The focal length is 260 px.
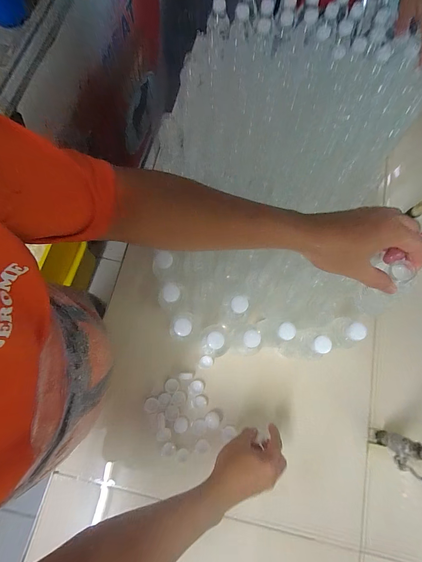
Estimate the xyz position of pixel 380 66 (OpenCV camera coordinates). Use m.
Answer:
(0.389, -0.490, 0.594)

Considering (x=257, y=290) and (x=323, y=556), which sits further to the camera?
(x=323, y=556)

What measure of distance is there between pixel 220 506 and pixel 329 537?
300 millimetres

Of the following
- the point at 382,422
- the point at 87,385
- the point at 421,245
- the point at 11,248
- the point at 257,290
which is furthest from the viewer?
the point at 382,422

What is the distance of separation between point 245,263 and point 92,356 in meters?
0.283

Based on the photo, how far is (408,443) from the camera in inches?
18.21

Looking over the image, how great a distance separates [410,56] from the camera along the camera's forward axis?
589 millimetres

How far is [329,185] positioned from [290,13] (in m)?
0.444

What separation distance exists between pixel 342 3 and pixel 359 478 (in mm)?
1047

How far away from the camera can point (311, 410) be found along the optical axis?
1.812 feet

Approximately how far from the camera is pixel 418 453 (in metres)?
0.443

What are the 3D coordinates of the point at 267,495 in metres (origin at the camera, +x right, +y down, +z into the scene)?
(0.111, 0.420, 0.508)

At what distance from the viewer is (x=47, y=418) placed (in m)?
0.291

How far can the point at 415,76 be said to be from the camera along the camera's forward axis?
583 millimetres

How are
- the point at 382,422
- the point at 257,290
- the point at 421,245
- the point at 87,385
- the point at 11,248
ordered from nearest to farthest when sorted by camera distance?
1. the point at 11,248
2. the point at 421,245
3. the point at 87,385
4. the point at 257,290
5. the point at 382,422

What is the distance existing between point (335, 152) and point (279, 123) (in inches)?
5.14

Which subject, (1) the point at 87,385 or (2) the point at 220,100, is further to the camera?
(2) the point at 220,100

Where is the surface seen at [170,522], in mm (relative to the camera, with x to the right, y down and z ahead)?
(-52, 308, 331)

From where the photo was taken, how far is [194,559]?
59.0 cm

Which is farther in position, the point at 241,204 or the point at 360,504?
the point at 360,504

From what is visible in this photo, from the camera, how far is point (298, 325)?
478 mm

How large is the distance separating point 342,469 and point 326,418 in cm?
9.1

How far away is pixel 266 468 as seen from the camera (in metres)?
0.391
